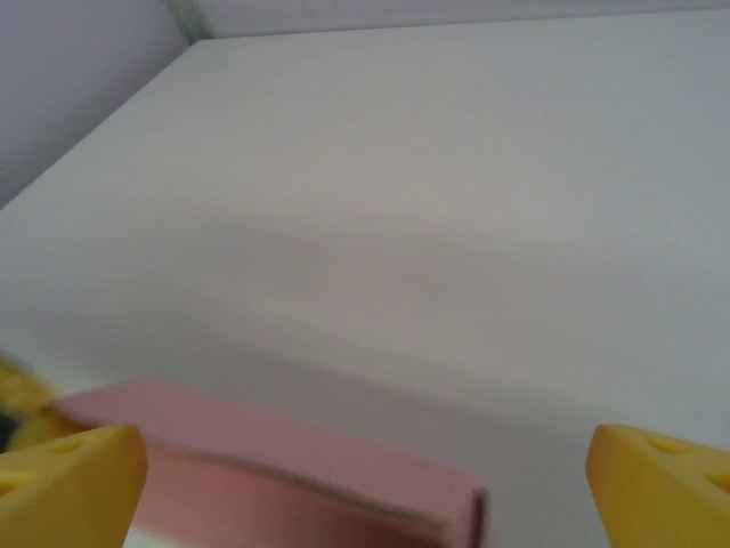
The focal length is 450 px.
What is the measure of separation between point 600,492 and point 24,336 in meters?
0.442

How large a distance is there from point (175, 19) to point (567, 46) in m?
0.608

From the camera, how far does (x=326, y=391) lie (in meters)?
0.272

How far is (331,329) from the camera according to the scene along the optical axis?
29.9 cm

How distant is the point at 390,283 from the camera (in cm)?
31.1

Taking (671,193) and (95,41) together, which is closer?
(671,193)

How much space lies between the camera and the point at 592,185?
1.049ft

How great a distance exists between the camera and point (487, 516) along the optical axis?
209 mm

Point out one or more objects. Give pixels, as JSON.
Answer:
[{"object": "box", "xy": [262, 462]}]

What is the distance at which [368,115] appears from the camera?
45.0cm

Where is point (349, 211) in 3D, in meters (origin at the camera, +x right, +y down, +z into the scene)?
(-0.015, -0.051, 0.368)

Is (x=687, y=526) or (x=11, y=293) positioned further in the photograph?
(x=11, y=293)

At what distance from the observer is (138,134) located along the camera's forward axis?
22.06 inches

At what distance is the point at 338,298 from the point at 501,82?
0.277 meters

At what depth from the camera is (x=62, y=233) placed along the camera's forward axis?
0.462 meters

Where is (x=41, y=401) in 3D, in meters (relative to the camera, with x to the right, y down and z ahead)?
(-0.122, 0.048, 0.165)

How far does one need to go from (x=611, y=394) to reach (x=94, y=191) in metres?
0.536

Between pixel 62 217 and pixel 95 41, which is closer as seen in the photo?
pixel 62 217
